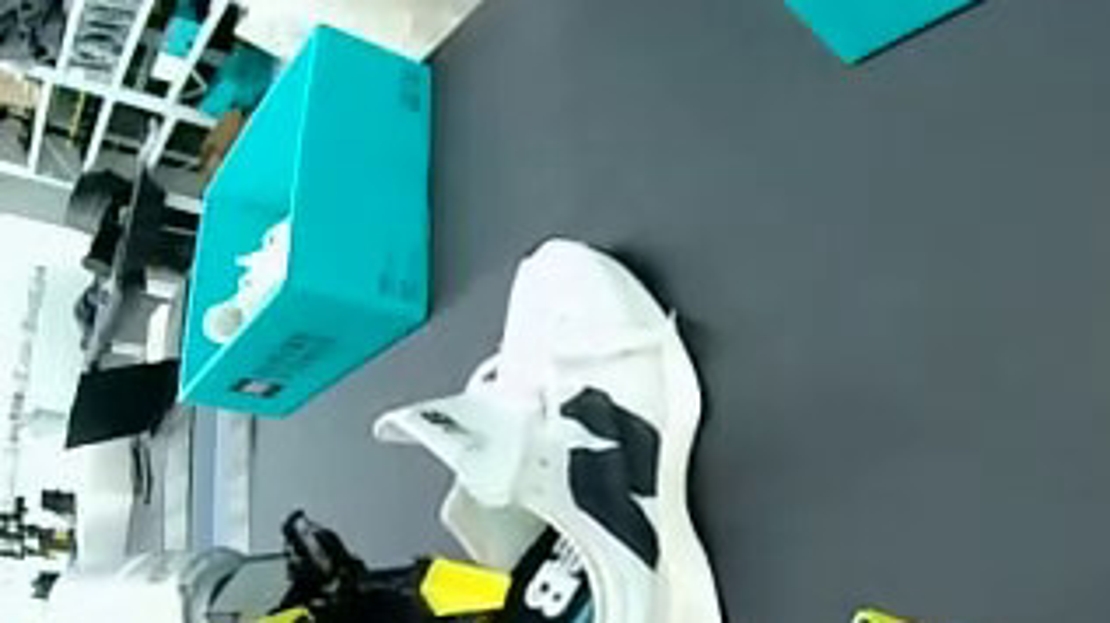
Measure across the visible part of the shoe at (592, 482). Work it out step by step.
Physical size ≈ 13.6 cm
Opposite edges: (455, 537), (690, 445)
Apparent size = √((690 - 455)² + (537 - 445)²) = 252 px
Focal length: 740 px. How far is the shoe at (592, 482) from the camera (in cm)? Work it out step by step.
Distance from the camera = focal length · physical size / apparent size = 740 · 13.6 / 252 = 39.9 cm
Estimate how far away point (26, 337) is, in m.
3.38
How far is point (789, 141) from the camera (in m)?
0.39
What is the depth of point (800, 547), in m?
0.35
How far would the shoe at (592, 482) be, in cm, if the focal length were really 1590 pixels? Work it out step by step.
Distance from the camera = focal length · physical size / apparent size = 1590 · 13.6 / 252 = 85.8 cm
